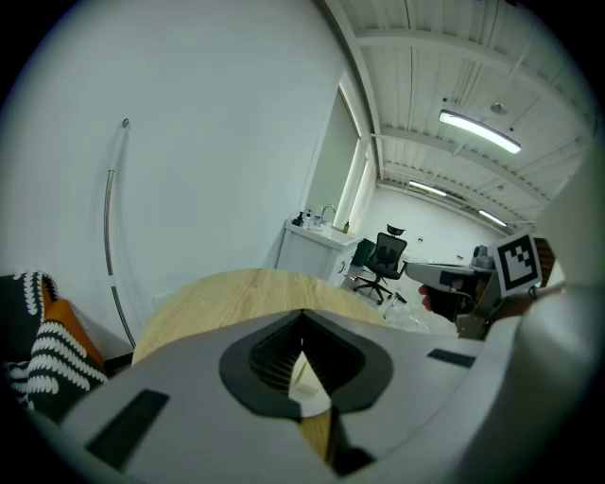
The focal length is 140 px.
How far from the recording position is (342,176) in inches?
84.77

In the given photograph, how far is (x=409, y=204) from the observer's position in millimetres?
4015

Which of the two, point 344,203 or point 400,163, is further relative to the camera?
point 400,163

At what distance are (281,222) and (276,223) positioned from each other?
5.3 centimetres

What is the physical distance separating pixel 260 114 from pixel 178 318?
35.51 inches

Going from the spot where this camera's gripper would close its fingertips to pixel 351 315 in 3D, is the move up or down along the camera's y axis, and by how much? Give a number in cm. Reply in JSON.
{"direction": "down", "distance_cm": 16.1}

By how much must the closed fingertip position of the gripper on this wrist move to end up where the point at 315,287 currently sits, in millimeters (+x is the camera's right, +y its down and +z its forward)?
(37, 110, 372)

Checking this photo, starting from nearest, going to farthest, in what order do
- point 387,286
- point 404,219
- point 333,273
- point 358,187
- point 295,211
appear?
point 333,273
point 295,211
point 387,286
point 358,187
point 404,219

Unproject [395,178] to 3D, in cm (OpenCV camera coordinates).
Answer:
(301.6, -203.5, 393.0)

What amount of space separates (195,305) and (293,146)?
1.019m

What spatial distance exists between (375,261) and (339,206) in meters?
1.159

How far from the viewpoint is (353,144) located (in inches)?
82.62

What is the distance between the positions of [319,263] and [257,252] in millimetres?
447

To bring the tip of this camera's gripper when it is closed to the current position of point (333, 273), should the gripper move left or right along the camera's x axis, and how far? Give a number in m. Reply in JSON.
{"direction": "right", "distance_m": 0.223}

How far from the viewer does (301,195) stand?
1159 millimetres

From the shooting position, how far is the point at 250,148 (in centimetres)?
64.2

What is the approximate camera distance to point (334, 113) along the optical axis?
1282 mm

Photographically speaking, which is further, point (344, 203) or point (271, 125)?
point (344, 203)

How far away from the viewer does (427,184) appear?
3219 mm

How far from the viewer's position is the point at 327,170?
1619 millimetres

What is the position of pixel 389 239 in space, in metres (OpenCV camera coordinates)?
(1.447, -0.021, 2.147)

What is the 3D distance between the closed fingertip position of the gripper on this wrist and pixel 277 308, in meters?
0.268

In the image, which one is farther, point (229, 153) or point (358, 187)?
point (358, 187)

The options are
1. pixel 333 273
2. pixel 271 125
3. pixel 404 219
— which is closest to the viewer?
pixel 271 125

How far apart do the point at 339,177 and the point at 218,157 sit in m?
1.880

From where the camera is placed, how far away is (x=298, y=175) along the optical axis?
3.390ft

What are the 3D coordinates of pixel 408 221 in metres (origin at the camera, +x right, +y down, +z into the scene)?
(3.530, -0.639, 4.082)
